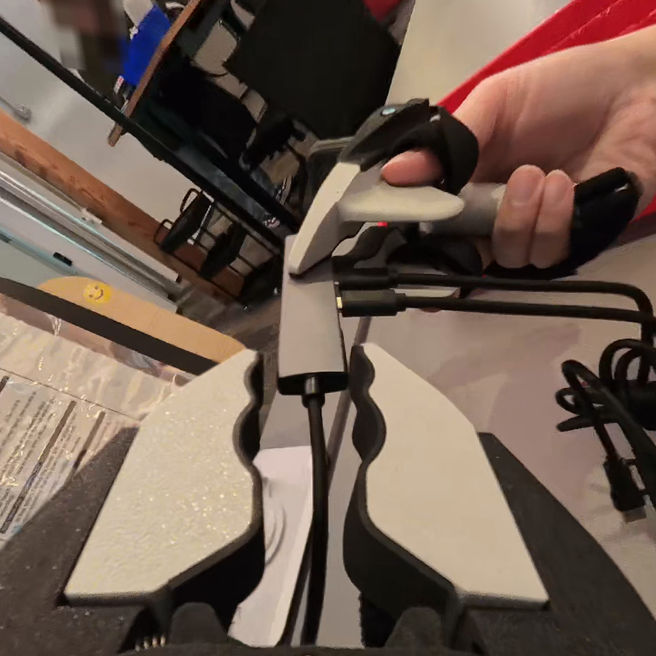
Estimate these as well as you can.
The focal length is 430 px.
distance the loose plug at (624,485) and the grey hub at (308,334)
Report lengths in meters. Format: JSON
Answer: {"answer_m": 0.24}
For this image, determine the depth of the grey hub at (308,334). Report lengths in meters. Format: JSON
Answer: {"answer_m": 0.14}
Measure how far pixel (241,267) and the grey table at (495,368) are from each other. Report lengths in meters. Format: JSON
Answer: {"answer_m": 3.38}
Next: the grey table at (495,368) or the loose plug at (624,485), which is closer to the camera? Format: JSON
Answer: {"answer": "loose plug"}
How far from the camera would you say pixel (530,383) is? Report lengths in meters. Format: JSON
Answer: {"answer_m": 0.37}
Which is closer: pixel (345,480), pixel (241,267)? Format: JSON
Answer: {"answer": "pixel (345,480)"}
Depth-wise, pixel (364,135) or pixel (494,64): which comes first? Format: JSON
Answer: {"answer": "pixel (364,135)"}
